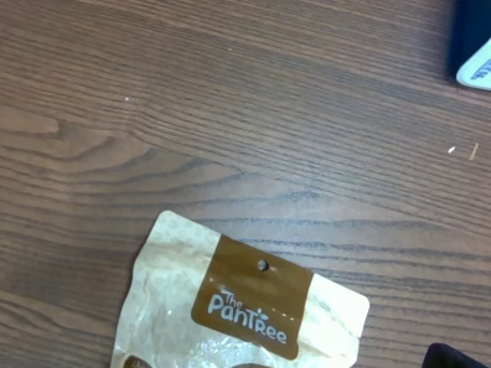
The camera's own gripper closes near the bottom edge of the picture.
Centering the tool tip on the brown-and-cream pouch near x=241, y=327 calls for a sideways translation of 2.4 cm right.
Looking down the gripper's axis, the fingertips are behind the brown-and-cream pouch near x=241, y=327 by 12.3 cm.
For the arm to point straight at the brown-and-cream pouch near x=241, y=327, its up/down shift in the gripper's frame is 9.3 cm down.
